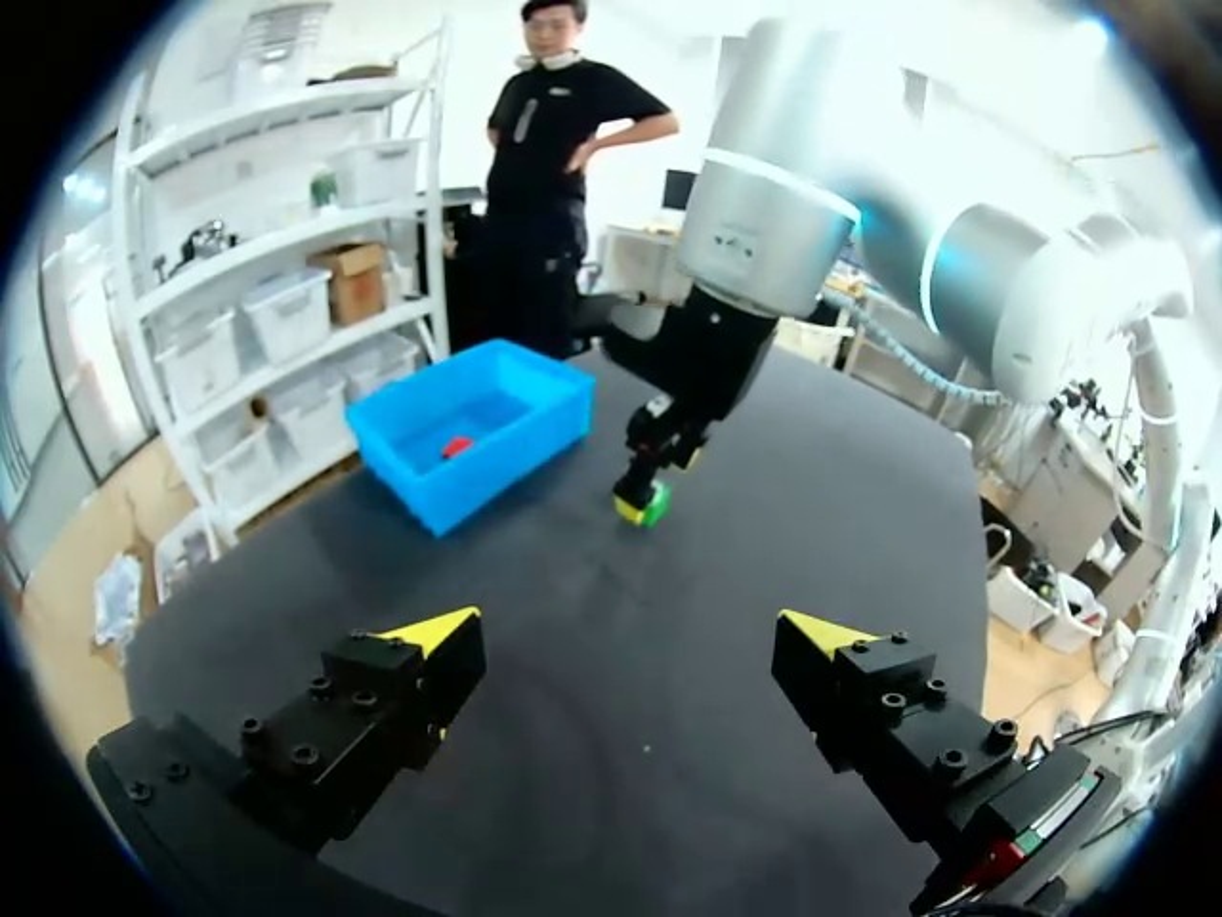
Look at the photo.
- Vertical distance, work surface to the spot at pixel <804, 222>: 277 millimetres.
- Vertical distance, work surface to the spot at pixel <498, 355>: 53 millimetres.
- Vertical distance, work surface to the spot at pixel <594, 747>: 0 millimetres.
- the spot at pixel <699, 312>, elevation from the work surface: 206 millimetres.
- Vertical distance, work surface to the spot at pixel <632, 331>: 177 millimetres.
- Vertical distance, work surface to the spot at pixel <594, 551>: 0 millimetres.
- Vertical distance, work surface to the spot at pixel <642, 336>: 176 millimetres.
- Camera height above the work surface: 277 millimetres.
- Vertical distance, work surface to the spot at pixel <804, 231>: 272 millimetres.
